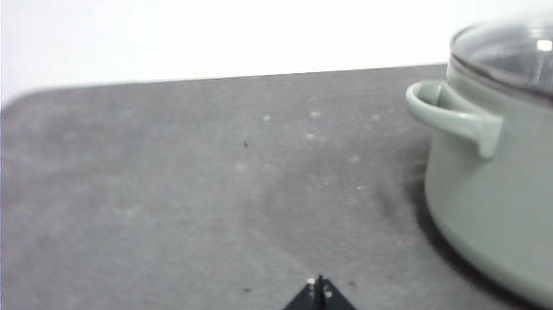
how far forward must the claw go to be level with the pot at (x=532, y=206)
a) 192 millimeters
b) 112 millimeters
b)
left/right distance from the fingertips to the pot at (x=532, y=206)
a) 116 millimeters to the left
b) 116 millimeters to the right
b)
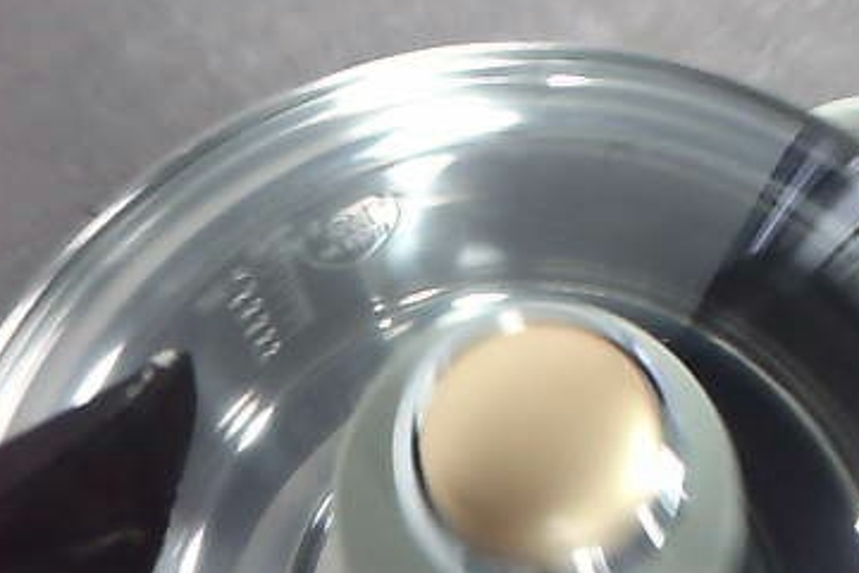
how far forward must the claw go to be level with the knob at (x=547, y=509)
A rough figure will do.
24 millimeters.
